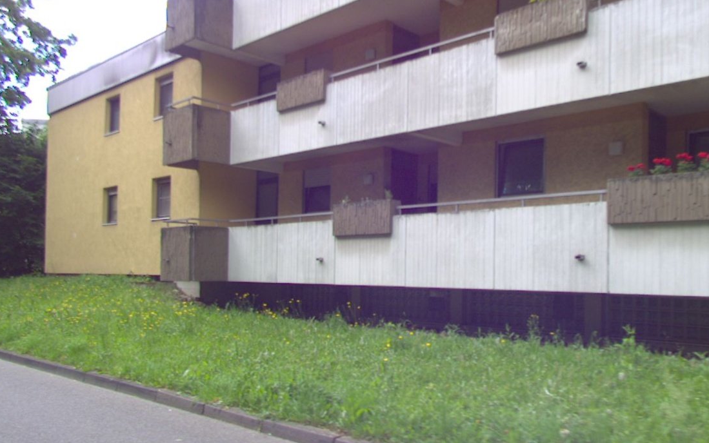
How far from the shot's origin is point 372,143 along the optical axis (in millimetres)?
13877

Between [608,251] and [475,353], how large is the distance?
2.32m

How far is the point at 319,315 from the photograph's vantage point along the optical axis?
50.4 ft

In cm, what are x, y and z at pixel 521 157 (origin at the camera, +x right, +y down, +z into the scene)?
(368, -138, 1396)

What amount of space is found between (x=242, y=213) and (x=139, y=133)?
13.9 feet

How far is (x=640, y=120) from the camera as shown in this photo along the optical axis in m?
9.88

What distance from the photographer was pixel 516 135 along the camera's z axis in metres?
11.6

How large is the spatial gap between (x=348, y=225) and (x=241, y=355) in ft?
14.1

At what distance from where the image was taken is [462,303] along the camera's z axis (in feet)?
40.3

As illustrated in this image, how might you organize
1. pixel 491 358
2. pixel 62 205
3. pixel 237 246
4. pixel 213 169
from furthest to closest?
pixel 62 205, pixel 213 169, pixel 237 246, pixel 491 358

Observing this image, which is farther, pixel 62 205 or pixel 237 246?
pixel 62 205

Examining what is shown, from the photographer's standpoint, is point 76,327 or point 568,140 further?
point 76,327

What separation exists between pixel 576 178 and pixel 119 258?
46.5 feet

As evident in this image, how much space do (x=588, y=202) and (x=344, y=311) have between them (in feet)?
24.3

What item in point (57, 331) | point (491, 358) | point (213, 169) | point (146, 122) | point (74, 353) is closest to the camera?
point (491, 358)

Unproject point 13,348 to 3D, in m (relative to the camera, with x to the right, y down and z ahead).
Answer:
(-5.70, 2.10, 11.34)

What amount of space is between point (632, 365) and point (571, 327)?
412 centimetres

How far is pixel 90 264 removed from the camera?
2128cm

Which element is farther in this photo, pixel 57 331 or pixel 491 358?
pixel 57 331

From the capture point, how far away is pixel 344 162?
1507 cm

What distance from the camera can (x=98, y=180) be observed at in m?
21.2

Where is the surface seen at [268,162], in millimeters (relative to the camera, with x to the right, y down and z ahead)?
(-2115, -1418, 16502)

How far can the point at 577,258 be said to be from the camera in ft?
29.3
